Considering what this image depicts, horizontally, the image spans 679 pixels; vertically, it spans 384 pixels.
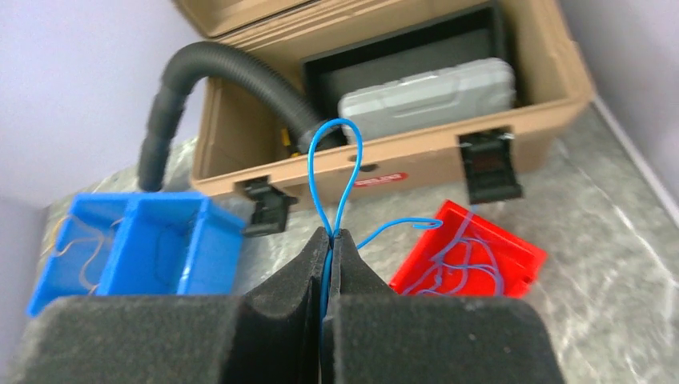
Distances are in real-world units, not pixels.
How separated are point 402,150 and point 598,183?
273 mm

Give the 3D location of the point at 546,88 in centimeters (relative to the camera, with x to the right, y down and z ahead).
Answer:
(20.8, -10.6, 35.8)

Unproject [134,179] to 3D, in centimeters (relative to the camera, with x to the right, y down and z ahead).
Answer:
(-46.8, -2.4, 76.3)

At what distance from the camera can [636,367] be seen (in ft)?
1.165

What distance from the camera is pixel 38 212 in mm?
857

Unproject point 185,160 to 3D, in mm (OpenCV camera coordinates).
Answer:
(-334, -63, 722)

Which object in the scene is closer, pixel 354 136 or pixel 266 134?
pixel 354 136

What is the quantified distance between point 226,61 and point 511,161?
1.197 feet

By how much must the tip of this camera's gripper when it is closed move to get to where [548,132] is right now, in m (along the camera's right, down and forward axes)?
(0.190, -0.072, 0.165)

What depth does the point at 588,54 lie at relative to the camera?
49.2 centimetres

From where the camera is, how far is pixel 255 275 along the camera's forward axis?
22.00 inches

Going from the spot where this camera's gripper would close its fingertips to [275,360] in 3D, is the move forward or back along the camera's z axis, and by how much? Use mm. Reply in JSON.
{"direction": "back", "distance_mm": 100}

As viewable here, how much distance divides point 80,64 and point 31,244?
534mm

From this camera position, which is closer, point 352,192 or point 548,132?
point 548,132

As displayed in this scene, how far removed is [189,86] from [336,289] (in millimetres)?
513

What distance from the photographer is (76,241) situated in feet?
1.970

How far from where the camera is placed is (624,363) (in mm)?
360

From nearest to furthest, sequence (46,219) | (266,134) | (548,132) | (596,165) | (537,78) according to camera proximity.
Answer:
(548,132), (537,78), (596,165), (266,134), (46,219)

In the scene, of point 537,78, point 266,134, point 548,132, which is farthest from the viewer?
point 266,134

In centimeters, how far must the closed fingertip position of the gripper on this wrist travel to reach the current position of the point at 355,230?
37.8

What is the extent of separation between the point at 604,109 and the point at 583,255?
21.0cm

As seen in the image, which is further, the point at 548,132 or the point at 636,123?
the point at 636,123

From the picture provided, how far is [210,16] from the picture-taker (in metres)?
0.501

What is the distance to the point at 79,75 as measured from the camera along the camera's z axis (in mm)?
568

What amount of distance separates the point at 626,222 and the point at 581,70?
0.210 metres

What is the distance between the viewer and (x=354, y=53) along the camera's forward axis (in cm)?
49.5

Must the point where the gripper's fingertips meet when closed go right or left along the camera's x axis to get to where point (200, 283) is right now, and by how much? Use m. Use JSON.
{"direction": "left", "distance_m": 0.201}
